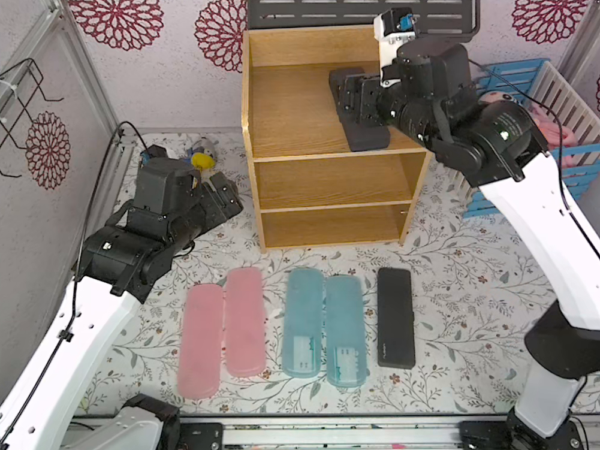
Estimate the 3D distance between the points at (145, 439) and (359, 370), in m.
0.380
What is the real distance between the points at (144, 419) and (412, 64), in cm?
59.5
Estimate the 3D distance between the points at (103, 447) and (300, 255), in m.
0.536
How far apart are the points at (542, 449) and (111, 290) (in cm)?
64.0
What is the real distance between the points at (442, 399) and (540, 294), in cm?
31.4
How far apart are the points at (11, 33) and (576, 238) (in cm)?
98.3
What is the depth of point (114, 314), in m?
0.450
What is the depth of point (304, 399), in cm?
80.8
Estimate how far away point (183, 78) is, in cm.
115.7
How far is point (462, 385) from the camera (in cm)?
82.1
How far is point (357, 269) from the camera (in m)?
0.974
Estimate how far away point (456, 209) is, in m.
1.074
